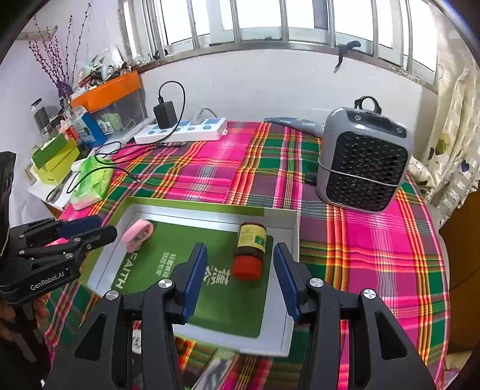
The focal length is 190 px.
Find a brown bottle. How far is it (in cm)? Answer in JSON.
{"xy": [250, 249], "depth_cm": 17.0}
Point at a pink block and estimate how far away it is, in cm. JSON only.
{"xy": [138, 234], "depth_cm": 21.2}
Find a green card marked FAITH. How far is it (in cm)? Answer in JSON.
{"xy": [227, 300], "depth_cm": 16.6}
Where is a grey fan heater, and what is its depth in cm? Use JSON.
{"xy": [363, 162], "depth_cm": 16.5}
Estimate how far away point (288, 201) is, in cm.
25.0
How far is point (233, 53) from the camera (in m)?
0.417
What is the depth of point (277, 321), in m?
0.145
